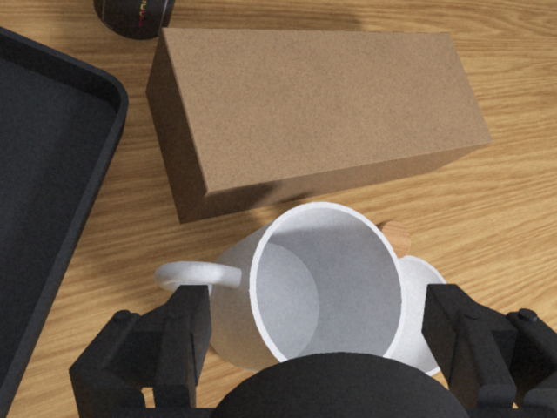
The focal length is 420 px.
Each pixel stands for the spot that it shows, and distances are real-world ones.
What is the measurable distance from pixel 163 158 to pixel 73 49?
0.095 meters

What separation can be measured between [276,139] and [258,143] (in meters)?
0.012

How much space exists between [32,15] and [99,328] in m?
0.210

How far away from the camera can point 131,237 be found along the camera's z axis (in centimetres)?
26.4

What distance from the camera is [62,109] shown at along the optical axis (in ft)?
0.869

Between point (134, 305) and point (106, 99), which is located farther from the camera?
point (106, 99)

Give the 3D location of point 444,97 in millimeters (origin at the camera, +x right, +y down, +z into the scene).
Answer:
(127, -85, 318)

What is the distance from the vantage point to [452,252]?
375 mm

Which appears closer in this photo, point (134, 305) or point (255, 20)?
point (134, 305)

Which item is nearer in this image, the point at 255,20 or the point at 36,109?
the point at 36,109

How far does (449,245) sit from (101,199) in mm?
292

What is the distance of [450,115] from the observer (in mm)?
315

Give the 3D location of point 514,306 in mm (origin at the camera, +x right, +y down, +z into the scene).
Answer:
(220, 91, 388)

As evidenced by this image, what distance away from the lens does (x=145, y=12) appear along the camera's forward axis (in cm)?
27.4

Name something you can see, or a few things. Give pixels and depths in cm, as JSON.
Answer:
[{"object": "mug", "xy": [301, 289], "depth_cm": 29.8}, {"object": "box", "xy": [304, 113], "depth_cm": 25.8}]

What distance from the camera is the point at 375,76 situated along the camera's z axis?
0.962 ft

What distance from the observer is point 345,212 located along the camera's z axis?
22.4cm

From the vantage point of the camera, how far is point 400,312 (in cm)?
22.0
